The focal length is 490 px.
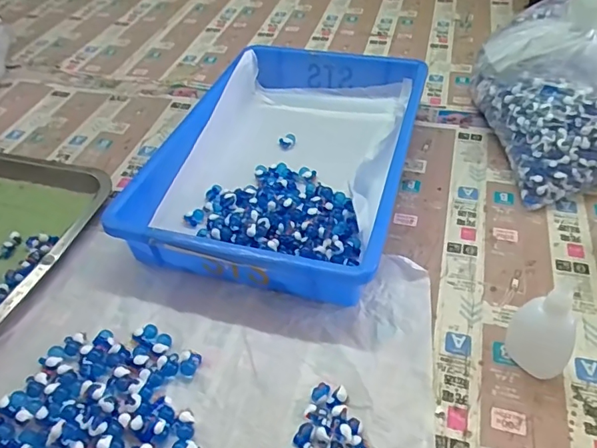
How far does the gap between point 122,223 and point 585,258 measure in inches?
16.69

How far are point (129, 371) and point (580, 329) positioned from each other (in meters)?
0.360

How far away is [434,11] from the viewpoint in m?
0.869

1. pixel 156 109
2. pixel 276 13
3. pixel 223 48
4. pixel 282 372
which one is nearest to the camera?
pixel 282 372

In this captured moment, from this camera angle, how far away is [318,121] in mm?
626

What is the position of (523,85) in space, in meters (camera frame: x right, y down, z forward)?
(0.241, -0.148, 0.529)

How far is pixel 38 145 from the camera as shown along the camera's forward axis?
644 mm

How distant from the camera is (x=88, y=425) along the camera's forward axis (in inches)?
13.66

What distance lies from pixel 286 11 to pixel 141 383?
0.735 meters

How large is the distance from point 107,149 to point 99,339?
0.293 meters

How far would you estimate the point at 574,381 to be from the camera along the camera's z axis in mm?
368

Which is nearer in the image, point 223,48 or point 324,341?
point 324,341

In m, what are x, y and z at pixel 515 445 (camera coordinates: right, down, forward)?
(0.149, 0.151, 0.337)

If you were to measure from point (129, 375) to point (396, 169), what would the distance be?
0.296m

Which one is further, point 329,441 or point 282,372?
point 282,372

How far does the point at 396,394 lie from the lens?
364 millimetres

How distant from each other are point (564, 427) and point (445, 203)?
0.789 feet

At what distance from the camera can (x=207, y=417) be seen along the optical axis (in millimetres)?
359

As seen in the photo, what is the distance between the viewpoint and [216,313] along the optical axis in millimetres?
438

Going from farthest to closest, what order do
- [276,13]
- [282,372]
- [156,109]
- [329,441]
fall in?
[276,13] → [156,109] → [282,372] → [329,441]

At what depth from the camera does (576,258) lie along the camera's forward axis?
45.1cm

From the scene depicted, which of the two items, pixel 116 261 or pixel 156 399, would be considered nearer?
pixel 156 399

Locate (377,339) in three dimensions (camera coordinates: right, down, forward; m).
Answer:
(0.064, 0.094, 0.399)
